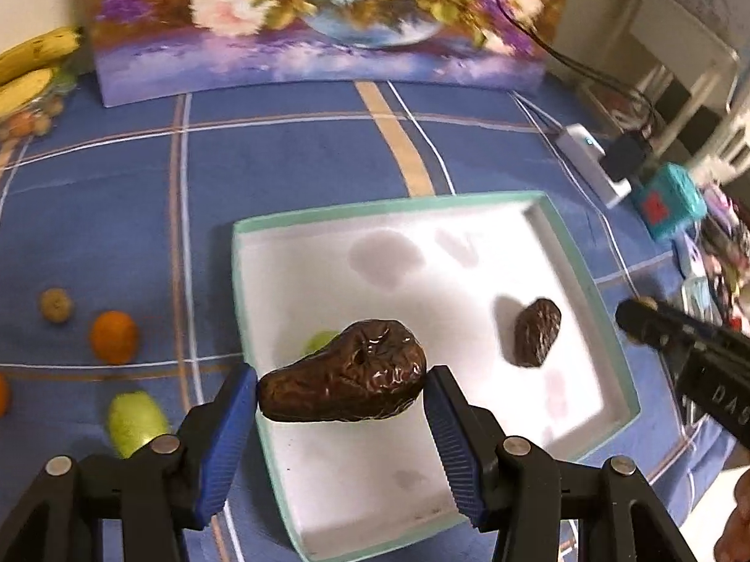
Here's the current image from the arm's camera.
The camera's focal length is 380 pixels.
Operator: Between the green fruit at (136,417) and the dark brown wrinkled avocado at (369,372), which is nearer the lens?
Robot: The dark brown wrinkled avocado
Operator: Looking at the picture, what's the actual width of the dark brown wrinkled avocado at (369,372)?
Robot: 2.8 centimeters
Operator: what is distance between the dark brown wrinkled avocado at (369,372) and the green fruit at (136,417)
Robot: 15.7 centimeters
